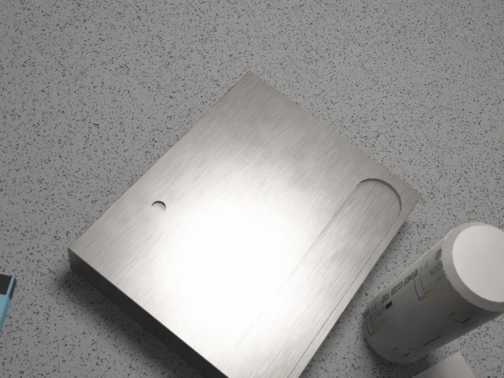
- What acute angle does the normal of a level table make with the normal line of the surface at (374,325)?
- approximately 90 deg
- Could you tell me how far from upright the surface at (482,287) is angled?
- approximately 90 deg
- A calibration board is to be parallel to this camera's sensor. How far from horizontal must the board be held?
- approximately 30 deg
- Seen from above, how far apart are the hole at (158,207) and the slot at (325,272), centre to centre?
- approximately 4.8 inches
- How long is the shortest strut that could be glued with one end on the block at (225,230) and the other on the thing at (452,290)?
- approximately 0.6 inches
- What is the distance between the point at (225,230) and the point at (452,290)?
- approximately 6.2 inches
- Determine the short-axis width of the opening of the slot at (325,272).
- approximately 1.5 inches
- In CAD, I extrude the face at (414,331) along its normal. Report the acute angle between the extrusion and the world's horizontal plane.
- approximately 0 deg
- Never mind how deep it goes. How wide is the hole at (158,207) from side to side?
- approximately 0.4 inches
